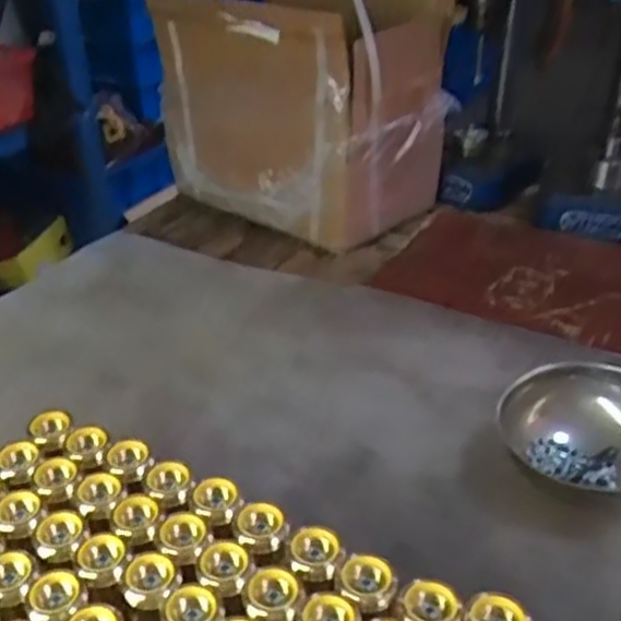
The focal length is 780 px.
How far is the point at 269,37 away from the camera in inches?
30.25

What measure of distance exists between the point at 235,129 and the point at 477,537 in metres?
0.54

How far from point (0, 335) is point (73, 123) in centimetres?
84.4

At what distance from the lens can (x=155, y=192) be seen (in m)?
1.73

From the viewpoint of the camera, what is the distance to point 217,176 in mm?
914

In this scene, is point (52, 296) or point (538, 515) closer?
point (538, 515)

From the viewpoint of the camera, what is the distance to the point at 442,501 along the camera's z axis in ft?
1.67

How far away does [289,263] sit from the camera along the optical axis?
837 millimetres

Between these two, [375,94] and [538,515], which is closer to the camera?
[538,515]

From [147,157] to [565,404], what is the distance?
132.7 centimetres

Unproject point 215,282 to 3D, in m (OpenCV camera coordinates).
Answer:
(-0.092, -0.027, 0.746)

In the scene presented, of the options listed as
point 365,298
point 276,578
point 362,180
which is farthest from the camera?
point 362,180

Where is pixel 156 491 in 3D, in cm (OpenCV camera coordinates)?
(-9.1, 10.7, 44.7)

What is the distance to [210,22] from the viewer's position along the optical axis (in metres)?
0.81

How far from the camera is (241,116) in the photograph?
2.760 feet

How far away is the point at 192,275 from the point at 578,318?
0.35 meters

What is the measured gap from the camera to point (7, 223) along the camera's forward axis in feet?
5.30

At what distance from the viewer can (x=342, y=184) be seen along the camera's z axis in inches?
32.10

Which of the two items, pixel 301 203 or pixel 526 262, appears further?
pixel 301 203

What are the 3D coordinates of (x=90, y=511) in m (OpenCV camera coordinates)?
(-0.128, 0.117, 0.437)

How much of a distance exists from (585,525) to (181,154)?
64.2 cm

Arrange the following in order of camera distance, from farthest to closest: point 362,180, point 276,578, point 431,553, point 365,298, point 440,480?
point 362,180, point 365,298, point 440,480, point 431,553, point 276,578

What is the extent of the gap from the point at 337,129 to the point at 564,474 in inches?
16.10
